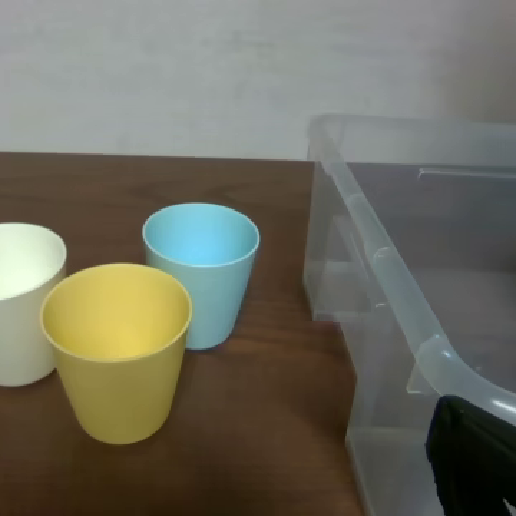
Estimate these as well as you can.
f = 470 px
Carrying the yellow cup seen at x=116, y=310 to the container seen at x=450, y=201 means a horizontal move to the right in the frame.
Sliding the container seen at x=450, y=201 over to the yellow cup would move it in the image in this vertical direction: down.
